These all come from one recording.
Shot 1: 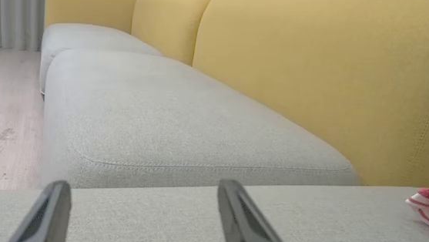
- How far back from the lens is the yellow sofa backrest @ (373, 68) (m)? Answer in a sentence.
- The camera is 0.809 m from the yellow sofa backrest @ (373, 68).
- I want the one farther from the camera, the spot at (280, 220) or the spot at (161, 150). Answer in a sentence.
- The spot at (161, 150) is further.
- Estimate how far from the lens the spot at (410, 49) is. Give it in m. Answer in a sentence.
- The spot at (410, 49) sits about 0.750 m away.
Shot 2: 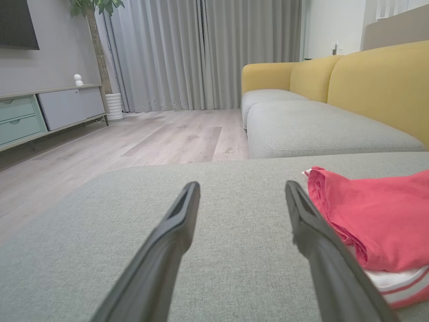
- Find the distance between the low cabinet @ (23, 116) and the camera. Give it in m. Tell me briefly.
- About 1.817 m.
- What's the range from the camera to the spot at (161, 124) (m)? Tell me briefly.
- Roughly 2.811 m.
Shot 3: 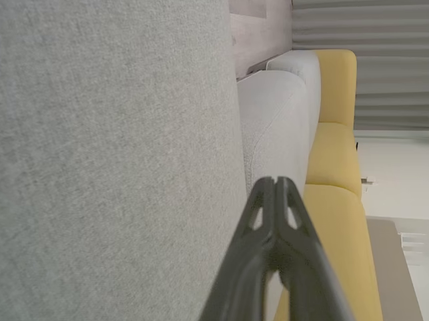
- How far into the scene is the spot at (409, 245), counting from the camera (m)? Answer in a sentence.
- That's 1.772 m.
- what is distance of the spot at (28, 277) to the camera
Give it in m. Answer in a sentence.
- Its depth is about 0.139 m.
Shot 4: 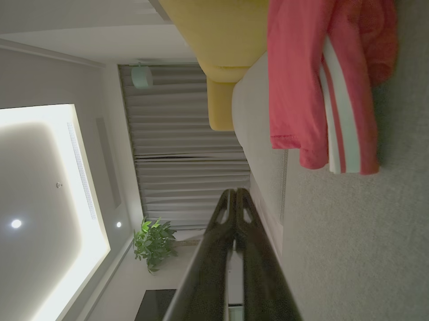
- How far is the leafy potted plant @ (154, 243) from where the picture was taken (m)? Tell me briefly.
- Depth: 3.345 m.
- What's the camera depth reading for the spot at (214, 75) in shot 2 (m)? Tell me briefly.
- Approximately 3.598 m.
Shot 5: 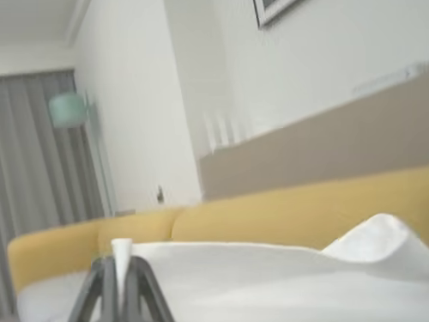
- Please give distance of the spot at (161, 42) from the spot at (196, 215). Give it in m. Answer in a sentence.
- It's about 1.047 m.
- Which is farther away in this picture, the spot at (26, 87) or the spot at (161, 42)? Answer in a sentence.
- The spot at (26, 87) is the more distant one.
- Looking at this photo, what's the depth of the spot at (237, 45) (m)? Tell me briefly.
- Close to 2.117 m.
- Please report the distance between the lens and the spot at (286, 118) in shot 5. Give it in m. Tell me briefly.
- 1.889 m from the camera.
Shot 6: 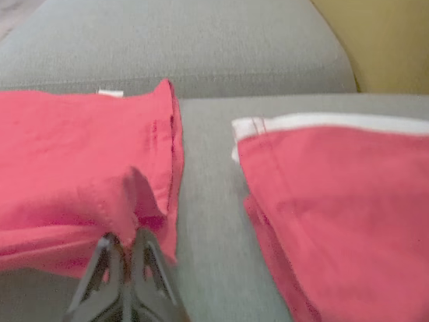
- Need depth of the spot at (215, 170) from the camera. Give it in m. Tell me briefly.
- 0.260 m.
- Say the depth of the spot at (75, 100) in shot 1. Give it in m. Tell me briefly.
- 0.770 m or so.
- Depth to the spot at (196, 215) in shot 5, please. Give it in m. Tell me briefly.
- Depth: 1.553 m.
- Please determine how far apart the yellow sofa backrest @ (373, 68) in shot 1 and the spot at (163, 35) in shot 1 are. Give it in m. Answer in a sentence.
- The distance is about 1.353 m.
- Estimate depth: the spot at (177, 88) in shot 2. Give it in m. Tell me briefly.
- Roughly 3.742 m from the viewpoint.
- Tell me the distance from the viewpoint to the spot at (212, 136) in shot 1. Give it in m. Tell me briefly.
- About 0.666 m from the camera.
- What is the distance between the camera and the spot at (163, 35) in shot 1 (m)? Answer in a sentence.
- I'd estimate 1.987 m.
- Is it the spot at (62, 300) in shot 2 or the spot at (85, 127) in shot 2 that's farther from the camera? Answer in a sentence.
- It's the spot at (85, 127) in shot 2.
